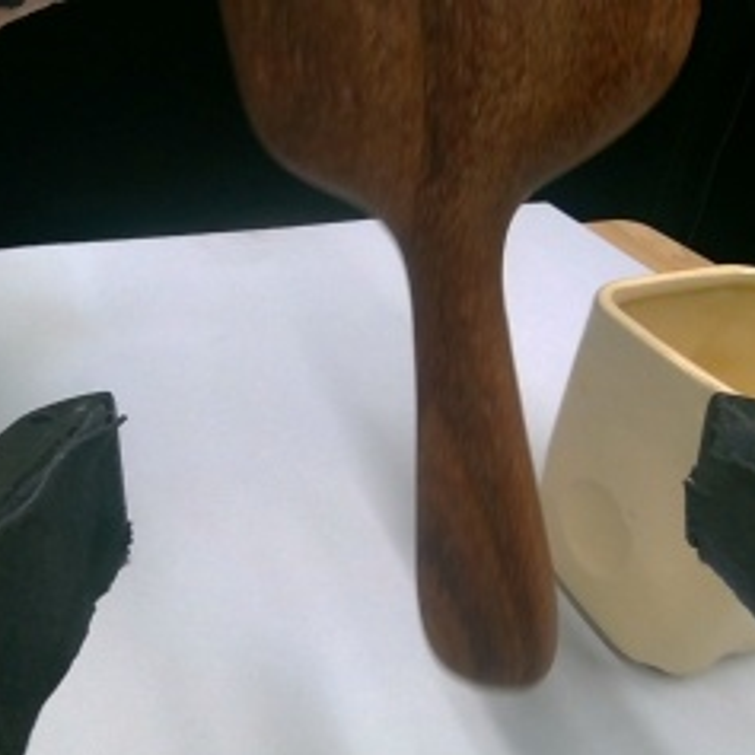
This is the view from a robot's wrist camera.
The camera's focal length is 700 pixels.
Q: how wide the brown wooden brush handle at (x=482, y=565) is?
(A) 175 millimetres
(B) 22 millimetres
(C) 87 millimetres
(D) 43 millimetres
A: (B) 22 millimetres
Q: Which is closer to where the photo was taken from, the cream square cup at (x=718, y=326) or the brown wooden brush handle at (x=482, y=565)?
(A) the cream square cup
(B) the brown wooden brush handle
A: (B) the brown wooden brush handle
